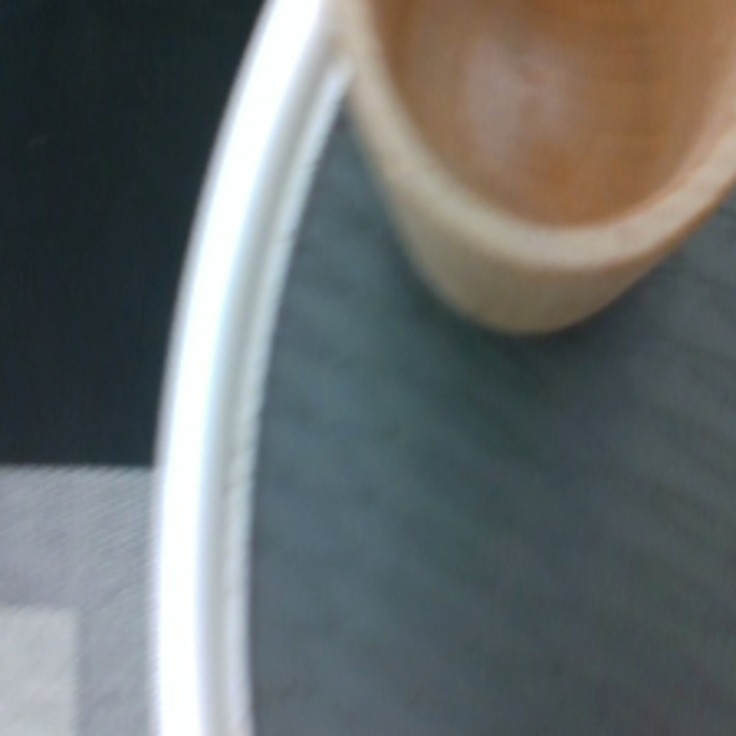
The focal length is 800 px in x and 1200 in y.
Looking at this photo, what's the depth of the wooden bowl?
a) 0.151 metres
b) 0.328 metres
a) 0.151 metres

